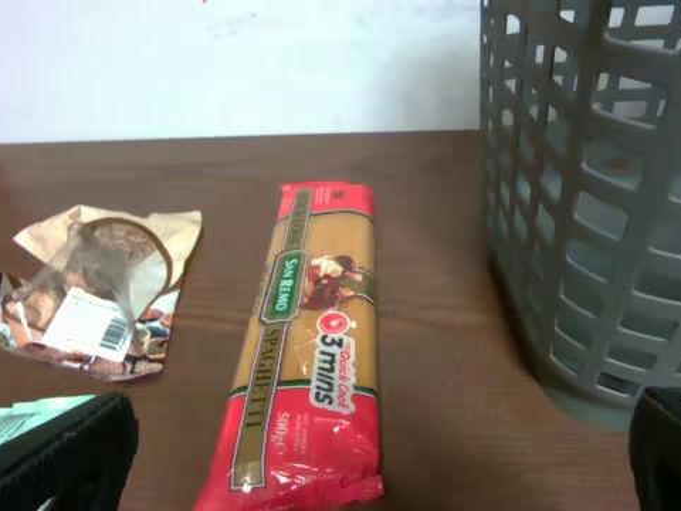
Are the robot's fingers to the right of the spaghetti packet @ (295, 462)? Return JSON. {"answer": true}
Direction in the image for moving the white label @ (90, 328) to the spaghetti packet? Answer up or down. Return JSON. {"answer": "down"}
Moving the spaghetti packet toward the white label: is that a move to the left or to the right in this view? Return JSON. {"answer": "left"}
